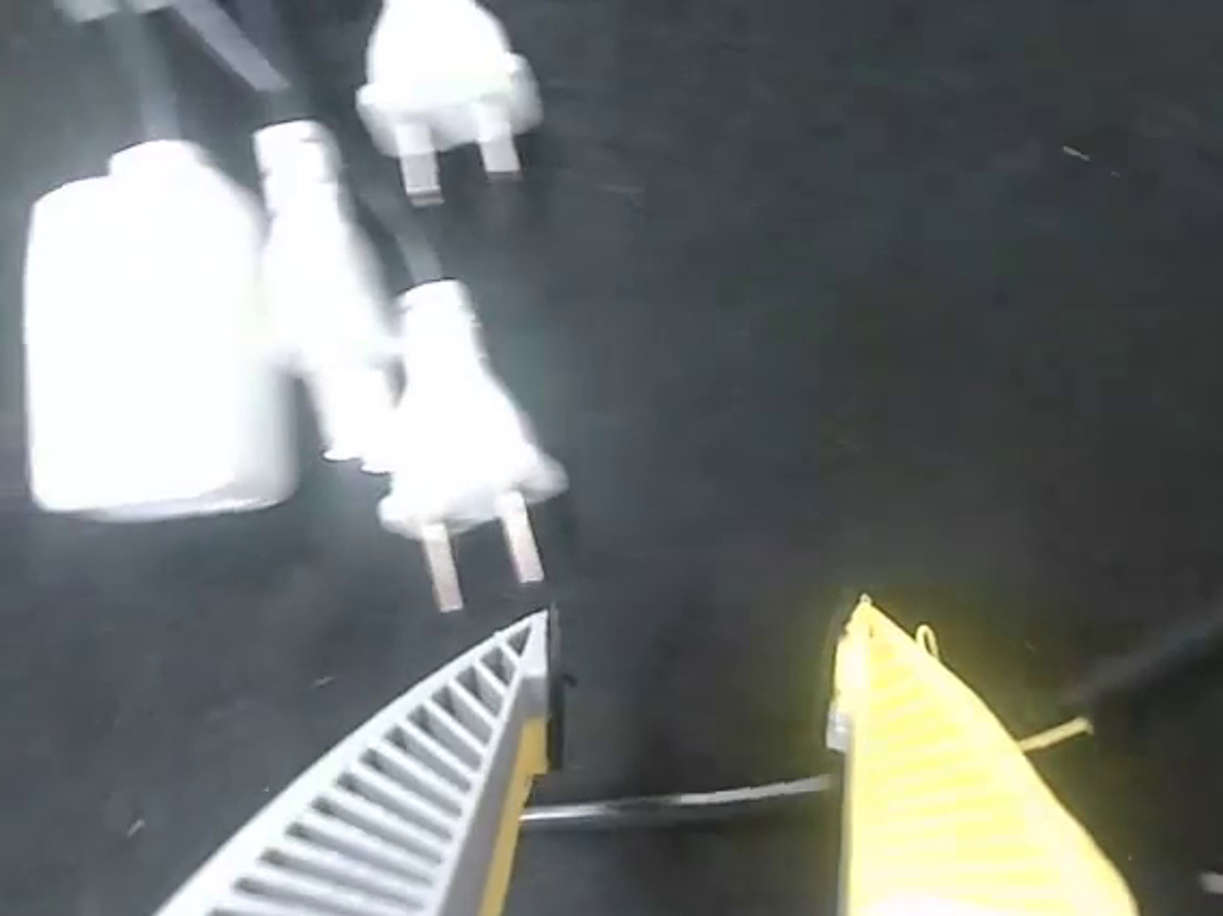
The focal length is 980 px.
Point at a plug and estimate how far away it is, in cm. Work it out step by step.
Position in the image: (445, 87)
Edge pixels: (364, 117), (526, 60)
Span in pixels = √((526 − 364)² + (117 − 60)²) = 172 px
Physical span ≈ 2.7 cm
Distance from the camera = focal length × physical span ÷ span in pixels = 980 × 2.7 ÷ 172 = 15.4 cm
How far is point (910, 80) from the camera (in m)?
0.161
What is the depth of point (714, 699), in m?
0.141
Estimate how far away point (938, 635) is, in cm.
14.0
